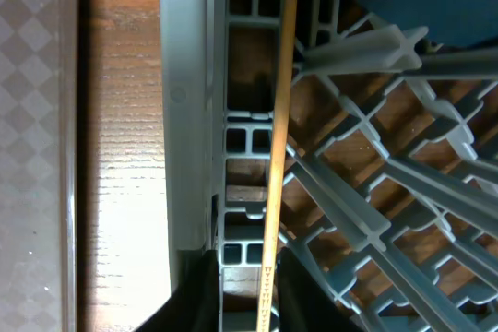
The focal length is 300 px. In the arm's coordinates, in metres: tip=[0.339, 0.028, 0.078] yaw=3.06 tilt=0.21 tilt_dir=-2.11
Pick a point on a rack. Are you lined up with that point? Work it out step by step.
Rack: at (191, 138)
Where the gripper would land: (230, 191)
Error right in the image: about -0.013 m
Error up in the image: about 0.045 m
Image right, in the arm's axes = (cos(yaw), sin(yaw)) = (cos(3.06), sin(3.06)) = (-0.997, 0.082)
Image up, in the arm's axes = (-sin(yaw), cos(yaw)) = (-0.082, -0.997)
Move = error right * image right + error up * image up = -0.013 * (-0.997, 0.082) + 0.045 * (-0.082, -0.997) = (0.009, -0.046) m
New position = tip + move = (0.339, 0.028) + (0.009, -0.046) = (0.348, -0.018) m
Length of the move = sqrt(0.009^2 + (-0.046)^2) = 0.047 m
Lined up (within 0.02 m)? 0.047 >= 0.02, so no
